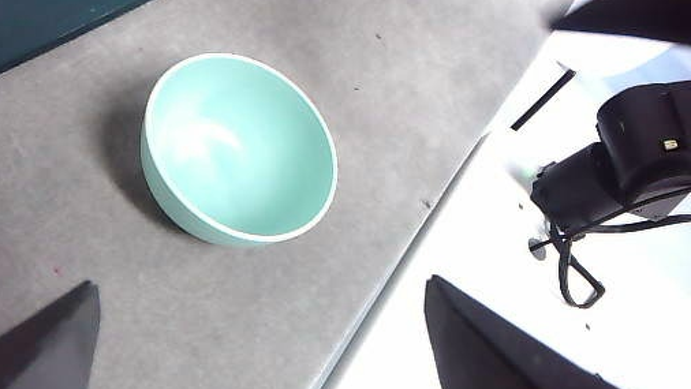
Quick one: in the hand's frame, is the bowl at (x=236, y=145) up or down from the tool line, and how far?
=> Down by 0.073 m
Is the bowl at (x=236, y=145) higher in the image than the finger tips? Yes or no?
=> Yes
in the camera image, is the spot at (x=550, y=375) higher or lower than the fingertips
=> Lower
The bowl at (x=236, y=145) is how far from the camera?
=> 0.414 m
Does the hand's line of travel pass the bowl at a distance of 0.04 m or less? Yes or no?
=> No
